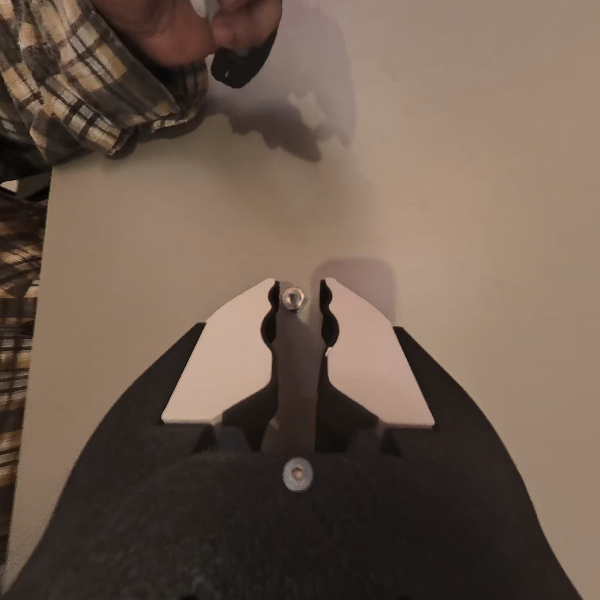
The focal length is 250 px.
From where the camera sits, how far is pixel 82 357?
0.635ft

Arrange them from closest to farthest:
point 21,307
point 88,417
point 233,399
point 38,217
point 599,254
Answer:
point 233,399
point 599,254
point 88,417
point 21,307
point 38,217

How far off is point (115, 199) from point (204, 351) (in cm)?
21.7

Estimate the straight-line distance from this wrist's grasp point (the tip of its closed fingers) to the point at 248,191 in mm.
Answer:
89

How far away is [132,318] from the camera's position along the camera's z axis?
0.188 meters

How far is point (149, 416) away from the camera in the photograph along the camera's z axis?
63mm

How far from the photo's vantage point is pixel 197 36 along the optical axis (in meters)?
0.157

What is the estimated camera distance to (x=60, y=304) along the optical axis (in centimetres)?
21.2

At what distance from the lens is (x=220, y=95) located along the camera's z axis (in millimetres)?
211

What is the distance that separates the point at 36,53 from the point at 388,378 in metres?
0.292

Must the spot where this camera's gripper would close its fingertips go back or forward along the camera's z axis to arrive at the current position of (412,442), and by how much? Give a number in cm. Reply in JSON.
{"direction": "back", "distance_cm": 8.5}

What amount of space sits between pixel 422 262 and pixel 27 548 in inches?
12.51

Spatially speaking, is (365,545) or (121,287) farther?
(121,287)

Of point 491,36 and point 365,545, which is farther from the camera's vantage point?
point 491,36

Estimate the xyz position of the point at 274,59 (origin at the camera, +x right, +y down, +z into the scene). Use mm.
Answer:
(-20, -193, 202)

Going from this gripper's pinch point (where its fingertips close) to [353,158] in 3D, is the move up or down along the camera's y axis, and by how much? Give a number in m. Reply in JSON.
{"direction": "up", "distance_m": 0.083}

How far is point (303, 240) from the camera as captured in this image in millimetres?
163

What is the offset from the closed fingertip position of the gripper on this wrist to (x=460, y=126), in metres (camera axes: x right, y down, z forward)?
(0.095, -0.094, 0.007)

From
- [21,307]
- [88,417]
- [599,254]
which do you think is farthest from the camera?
[21,307]

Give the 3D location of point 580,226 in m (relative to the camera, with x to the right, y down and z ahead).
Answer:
(0.138, -0.036, 0.124)

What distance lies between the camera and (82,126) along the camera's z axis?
199 millimetres

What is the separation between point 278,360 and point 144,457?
9.9 cm

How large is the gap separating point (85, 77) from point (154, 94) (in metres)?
0.043

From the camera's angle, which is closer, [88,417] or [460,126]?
[460,126]

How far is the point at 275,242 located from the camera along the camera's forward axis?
169mm

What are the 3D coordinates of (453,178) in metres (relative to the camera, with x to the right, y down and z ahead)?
(0.089, -0.070, 0.145)

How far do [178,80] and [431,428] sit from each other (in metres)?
0.272
